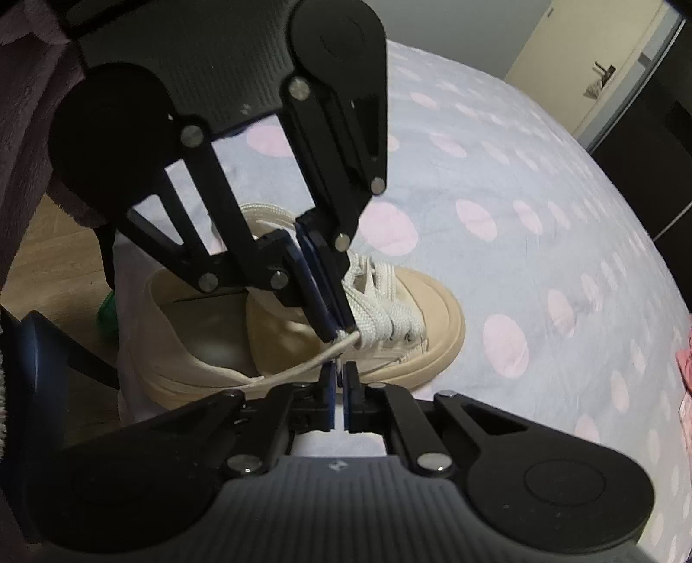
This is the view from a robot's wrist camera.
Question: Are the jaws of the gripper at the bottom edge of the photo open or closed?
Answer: They are closed or very nearly closed, with the tips close together.

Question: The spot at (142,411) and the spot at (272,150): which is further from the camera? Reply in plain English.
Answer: Comparing the spot at (272,150) and the spot at (142,411), the more distant object is the spot at (272,150).

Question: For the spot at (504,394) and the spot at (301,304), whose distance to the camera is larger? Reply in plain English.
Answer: When the spot at (504,394) and the spot at (301,304) are compared by camera distance, the farther is the spot at (504,394).

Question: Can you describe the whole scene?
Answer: Two black grippers, one at the bottom and one reaching in from the upper left, meet at the lace of a cream sneaker. The shoe rests on pale polka-dot fabric. A cream door with a dark handle is in the background, and a bit of wood-look floor shows at the left.

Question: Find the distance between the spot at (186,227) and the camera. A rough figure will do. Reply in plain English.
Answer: From where the picture was taken, the spot at (186,227) is about 9 cm away.

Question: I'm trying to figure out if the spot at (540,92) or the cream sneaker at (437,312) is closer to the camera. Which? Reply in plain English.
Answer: Depth-wise, of the spot at (540,92) and the cream sneaker at (437,312), the nearer is the cream sneaker at (437,312).

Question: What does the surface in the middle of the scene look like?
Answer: It is covered with a pale grey-blue fabric with pink and whitish polka dots.

